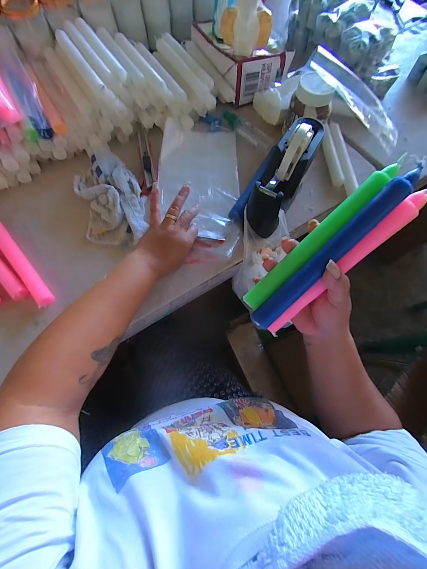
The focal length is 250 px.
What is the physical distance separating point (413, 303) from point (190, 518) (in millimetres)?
1416

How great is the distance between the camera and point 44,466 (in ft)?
0.65

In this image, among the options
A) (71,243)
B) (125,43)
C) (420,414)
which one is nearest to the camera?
(71,243)

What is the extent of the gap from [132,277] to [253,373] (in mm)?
698

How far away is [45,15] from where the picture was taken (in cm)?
50.4

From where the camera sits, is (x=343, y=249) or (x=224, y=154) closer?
(x=343, y=249)

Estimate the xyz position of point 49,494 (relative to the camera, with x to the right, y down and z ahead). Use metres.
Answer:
(-0.126, 0.161, 0.188)

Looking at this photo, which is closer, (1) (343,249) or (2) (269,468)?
(2) (269,468)

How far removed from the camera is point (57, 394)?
23.9 centimetres

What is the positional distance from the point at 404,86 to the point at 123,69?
705 mm

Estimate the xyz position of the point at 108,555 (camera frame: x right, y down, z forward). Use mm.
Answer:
(-69, 177, 160)

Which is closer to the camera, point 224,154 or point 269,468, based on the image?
point 269,468

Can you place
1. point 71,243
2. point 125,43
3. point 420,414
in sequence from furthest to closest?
point 420,414, point 125,43, point 71,243

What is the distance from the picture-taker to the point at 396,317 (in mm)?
1195

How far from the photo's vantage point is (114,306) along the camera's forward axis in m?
0.30

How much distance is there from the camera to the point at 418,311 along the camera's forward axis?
1.17 meters

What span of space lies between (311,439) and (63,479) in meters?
0.21

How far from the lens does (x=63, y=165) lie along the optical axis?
50.1 cm

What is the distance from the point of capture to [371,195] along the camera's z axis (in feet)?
0.81

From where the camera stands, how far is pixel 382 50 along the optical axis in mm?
534

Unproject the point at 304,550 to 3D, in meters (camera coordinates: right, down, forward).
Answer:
(0.043, 0.124, 0.114)

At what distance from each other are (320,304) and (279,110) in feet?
1.48

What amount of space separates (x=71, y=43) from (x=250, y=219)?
485 millimetres
